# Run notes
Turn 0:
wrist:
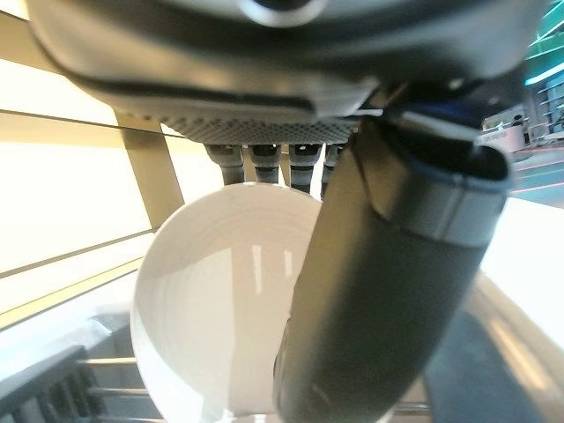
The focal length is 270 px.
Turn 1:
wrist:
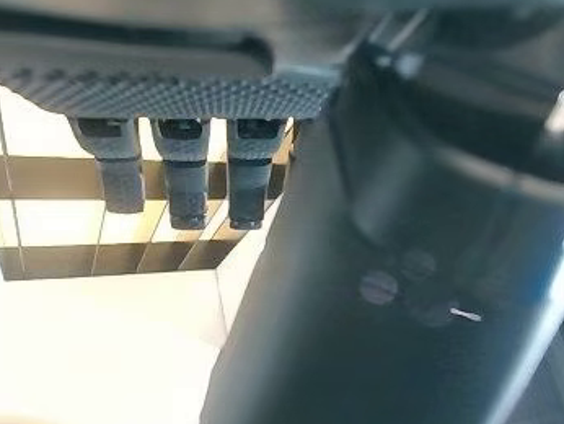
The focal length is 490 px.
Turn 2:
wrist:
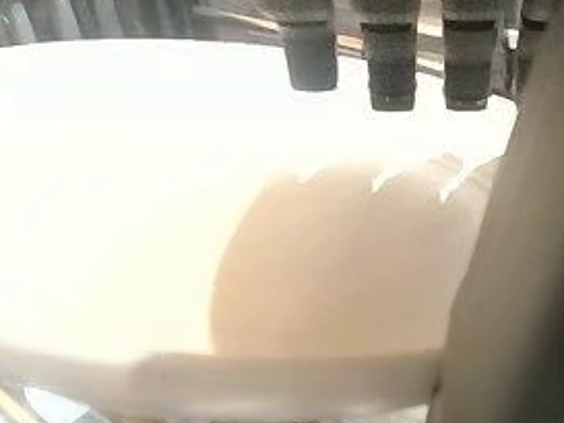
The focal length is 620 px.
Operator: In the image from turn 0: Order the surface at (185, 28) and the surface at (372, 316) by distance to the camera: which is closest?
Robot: surface at (185, 28)
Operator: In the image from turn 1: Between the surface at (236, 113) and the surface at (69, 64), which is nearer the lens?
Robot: surface at (69, 64)
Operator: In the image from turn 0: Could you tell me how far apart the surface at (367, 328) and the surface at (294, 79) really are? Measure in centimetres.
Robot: 5.5
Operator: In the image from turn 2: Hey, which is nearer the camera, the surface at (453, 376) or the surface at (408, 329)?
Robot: surface at (453, 376)
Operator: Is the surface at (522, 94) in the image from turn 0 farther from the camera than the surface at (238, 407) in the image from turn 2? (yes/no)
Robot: No.
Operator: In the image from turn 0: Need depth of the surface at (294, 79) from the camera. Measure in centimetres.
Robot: 4.8
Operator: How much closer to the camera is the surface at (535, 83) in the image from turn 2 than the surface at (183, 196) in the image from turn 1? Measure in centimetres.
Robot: 9.3
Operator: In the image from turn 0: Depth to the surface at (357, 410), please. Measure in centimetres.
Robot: 7.3
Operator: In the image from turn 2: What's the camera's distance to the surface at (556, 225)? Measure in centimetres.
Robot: 5.7
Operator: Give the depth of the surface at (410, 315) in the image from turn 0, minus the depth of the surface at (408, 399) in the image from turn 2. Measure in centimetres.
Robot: -3.6
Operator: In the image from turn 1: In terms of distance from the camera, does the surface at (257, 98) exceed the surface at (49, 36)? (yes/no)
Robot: Yes.
